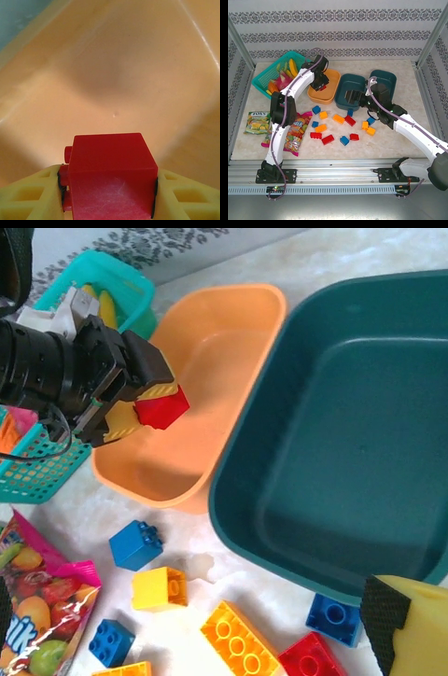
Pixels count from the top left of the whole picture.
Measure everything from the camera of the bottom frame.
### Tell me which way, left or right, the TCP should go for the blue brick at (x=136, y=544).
Left.

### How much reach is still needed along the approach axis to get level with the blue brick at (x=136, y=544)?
21.5 cm.

